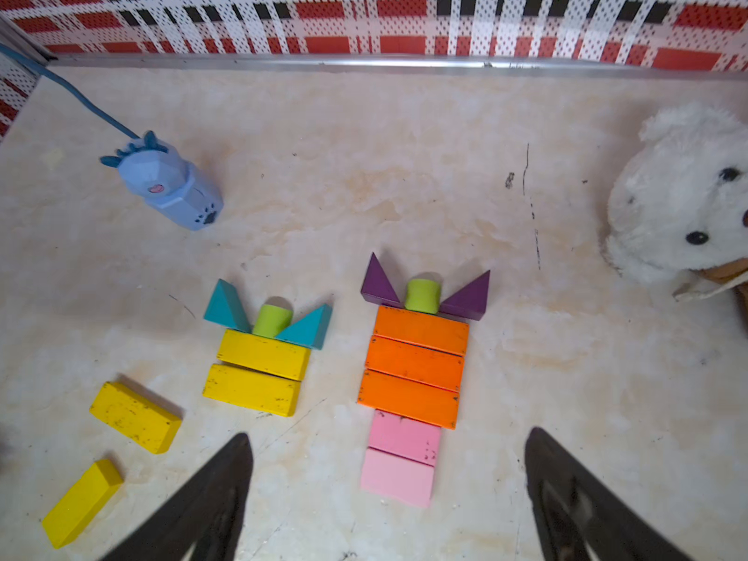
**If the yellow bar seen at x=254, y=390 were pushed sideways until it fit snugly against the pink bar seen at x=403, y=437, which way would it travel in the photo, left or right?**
Right

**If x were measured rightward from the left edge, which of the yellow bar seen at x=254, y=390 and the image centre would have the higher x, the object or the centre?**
The centre

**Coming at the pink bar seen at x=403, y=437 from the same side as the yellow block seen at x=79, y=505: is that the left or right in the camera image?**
Left

